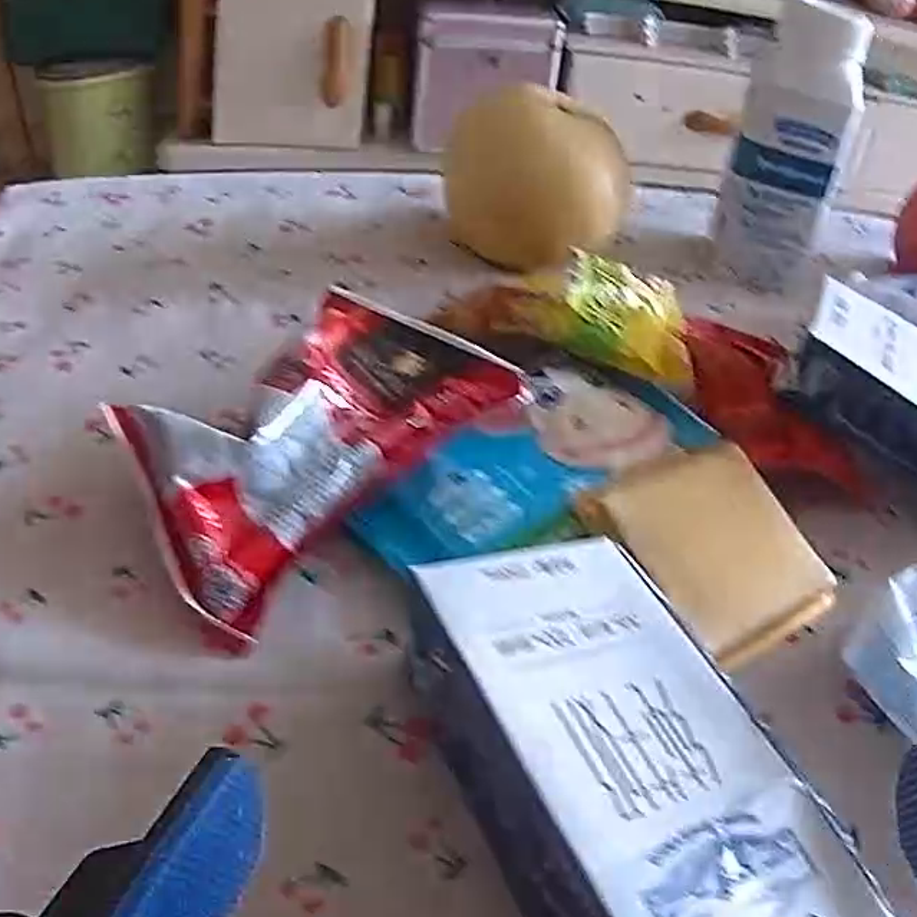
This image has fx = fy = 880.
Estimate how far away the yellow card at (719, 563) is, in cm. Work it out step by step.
Real size: about 6.3 cm
Edge pixels: (647, 464), (779, 645)
Apparent size = sqrt((779 - 647)^2 + (645 - 464)^2) = 224 px
Depth = focal length * real size / apparent size = 880 * 6.3 / 224 = 24.8 cm
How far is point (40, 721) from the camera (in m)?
0.180
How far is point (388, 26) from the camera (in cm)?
119.1
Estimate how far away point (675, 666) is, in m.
0.187
